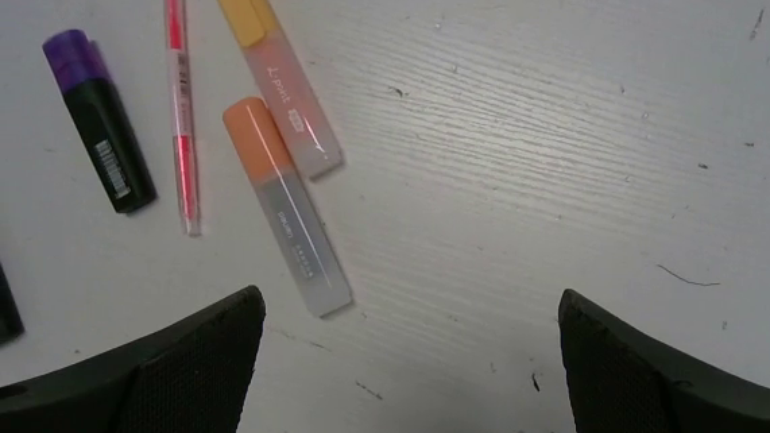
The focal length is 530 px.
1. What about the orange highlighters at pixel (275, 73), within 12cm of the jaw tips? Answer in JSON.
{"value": false}
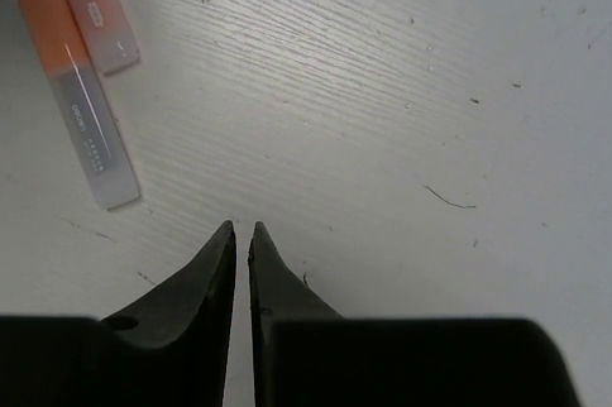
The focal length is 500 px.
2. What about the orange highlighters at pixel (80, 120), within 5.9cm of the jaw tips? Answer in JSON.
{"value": false}
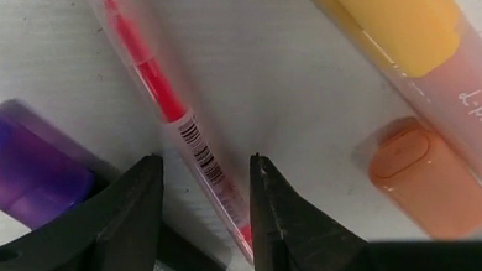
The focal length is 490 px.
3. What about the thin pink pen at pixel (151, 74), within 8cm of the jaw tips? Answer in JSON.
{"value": true}
